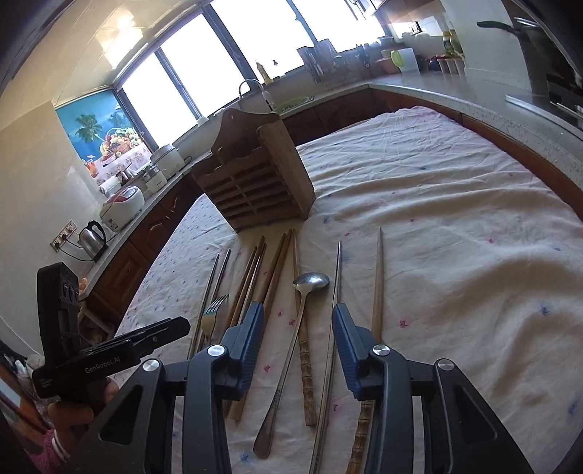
(1) Find the depth of pixel (158, 294).
Solution: 36.5 centimetres
(2) What depth would a depth sensor at the camera report for pixel (340, 205)?
Solution: 29.5 centimetres
(3) Who's farther from the camera here, pixel (128, 181) or pixel (198, 310)?
Solution: pixel (128, 181)
(4) Which is more close to camera, pixel (340, 120) or pixel (140, 108)?
Solution: pixel (340, 120)
(5) At what distance from the camera does pixel (278, 333) appear?
Solution: 19.6 centimetres
(6) How distant is pixel (140, 108) from pixel (340, 205)?
Solution: 275.1 centimetres
